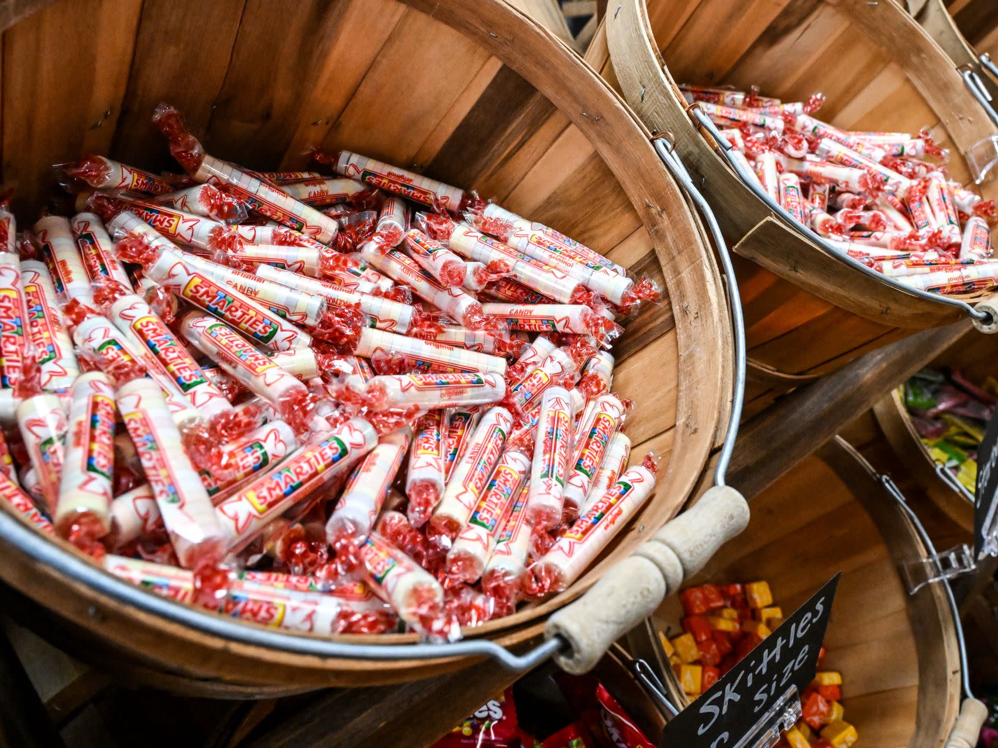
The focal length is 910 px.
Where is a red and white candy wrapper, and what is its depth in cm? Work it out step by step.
Location: (261, 600)
Opposite edges: (104, 565), (392, 627)
Apparent span = √((392 − 104)² + (627 − 565)²) = 295 px
Real span ≈ 10.6 cm
Distance from the camera = focal length × real span ÷ apparent span = 910 × 10.6 ÷ 295 = 32.7 cm
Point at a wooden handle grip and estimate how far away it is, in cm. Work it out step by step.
Location: (645, 579)
Opposite edges: (557, 656), (742, 496)
Apparent span = √((742 − 557)² + (656 − 496)²) = 245 px
Real span ≈ 8.1 cm
Distance from the camera = focal length × real span ÷ apparent span = 910 × 8.1 ÷ 245 = 30.1 cm
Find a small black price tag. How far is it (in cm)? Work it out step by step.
Location: (756, 682)
Opposite edges: (664, 747), (839, 575)
Apparent span = √((839 − 664)² + (747 − 575)²) = 245 px
Real span ≈ 10.8 cm
Distance from the camera = focal length × real span ÷ apparent span = 910 × 10.8 ÷ 245 = 40.1 cm
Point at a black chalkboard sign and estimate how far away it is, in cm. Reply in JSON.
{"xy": [992, 474], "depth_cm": 54.4}
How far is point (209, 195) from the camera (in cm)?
46.6
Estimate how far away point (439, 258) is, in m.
0.498
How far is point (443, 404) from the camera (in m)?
0.442
